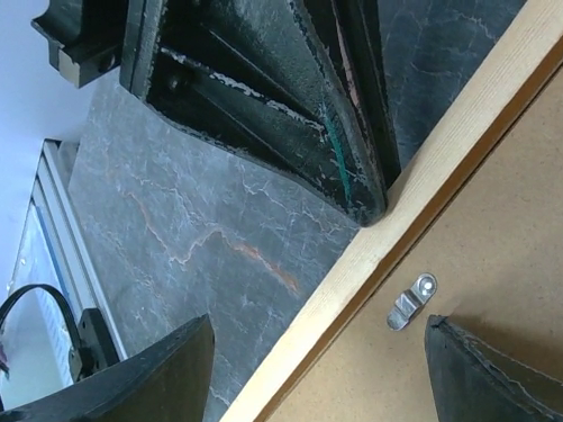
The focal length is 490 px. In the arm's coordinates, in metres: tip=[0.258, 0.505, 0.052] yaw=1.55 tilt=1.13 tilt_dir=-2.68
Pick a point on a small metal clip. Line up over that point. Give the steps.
Small metal clip: at (414, 297)
Spot straight below the gripper: (377, 321)
Offset right in the image ≈ 0.017 m
Offset up in the image ≈ 0.008 m
Image right, in the arm's axes = (cos(yaw), sin(yaw)) = (cos(1.55), sin(1.55)) = (0.021, 1.000)
Image up, in the arm's axes = (-sin(yaw), cos(yaw)) = (-1.000, 0.021)
Move = offset right · image right + offset up · image up = 0.017 · (0.021, 1.000) + 0.008 · (-1.000, 0.021) = (-0.008, 0.017) m
New position = tip + move = (0.258, 0.505) + (-0.008, 0.017) = (0.250, 0.522) m
Length of the move = √((-0.008)² + 0.017²) = 0.019 m
Already lined up (within 0.02 m)? 0.019 < 0.02, so yes
